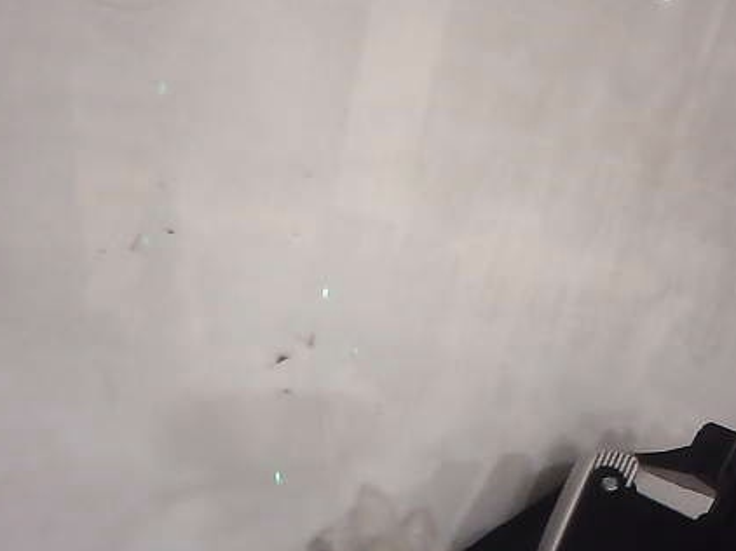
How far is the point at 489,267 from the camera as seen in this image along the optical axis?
35.3cm

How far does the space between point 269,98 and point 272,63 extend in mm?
12

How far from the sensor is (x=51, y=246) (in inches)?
10.11

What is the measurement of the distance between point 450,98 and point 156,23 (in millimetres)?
117

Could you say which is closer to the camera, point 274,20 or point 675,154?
point 274,20

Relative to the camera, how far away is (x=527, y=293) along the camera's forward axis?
0.37 metres

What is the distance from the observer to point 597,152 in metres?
0.36

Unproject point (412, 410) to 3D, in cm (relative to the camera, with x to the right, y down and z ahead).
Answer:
(2.0, 6.2, 36.1)

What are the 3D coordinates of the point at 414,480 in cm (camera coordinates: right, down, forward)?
(2.2, 9.7, 37.7)

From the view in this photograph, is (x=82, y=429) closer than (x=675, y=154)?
Yes

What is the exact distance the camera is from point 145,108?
0.26 meters

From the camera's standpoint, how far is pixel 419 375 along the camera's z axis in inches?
13.99

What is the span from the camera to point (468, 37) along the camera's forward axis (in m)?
0.30

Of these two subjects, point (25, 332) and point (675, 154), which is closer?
point (25, 332)

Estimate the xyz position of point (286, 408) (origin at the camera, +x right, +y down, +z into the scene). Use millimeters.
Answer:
(-33, 54, 324)

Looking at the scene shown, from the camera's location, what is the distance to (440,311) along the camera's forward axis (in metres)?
0.35

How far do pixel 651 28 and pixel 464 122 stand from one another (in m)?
0.11

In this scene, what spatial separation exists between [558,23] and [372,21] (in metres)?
0.09

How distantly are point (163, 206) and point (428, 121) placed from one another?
107 mm

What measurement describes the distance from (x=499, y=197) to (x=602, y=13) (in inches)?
3.56

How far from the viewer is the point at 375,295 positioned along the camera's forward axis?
327mm
